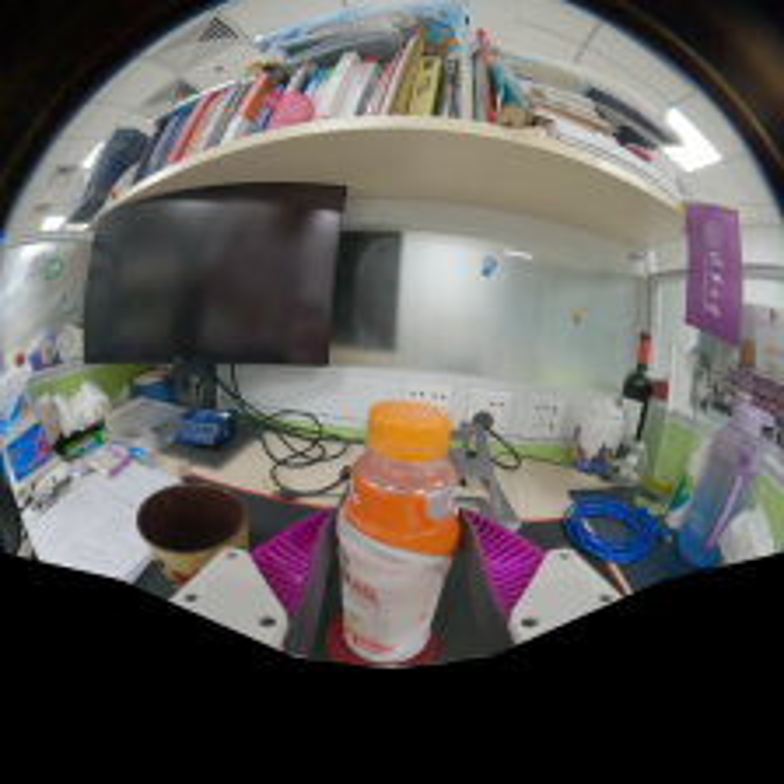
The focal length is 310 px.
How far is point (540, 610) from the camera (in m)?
0.060
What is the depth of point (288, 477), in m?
0.428
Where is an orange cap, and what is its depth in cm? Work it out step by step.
Position in the image: (407, 432)
Endpoints: (369, 432), (449, 432)
Span in pixels = 449 - 369 = 80 px
Physical span: about 3.3 cm
Depth = focal length * physical span / span in pixels = 310 * 3.3 / 80 = 12.8 cm
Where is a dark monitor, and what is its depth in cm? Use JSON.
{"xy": [225, 274], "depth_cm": 42.7}
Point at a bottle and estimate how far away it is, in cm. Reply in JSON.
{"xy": [397, 530], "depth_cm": 12.2}
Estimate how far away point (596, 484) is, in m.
0.436
